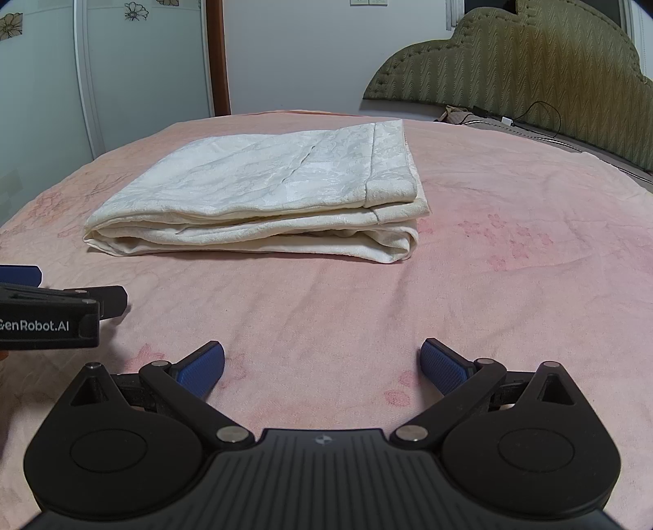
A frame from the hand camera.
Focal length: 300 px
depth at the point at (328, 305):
17.9 centimeters
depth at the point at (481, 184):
32.9 centimeters
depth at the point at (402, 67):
108.5 centimeters
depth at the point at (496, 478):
4.0 centimeters
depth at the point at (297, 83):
125.6 centimeters
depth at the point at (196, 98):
118.8 centimeters
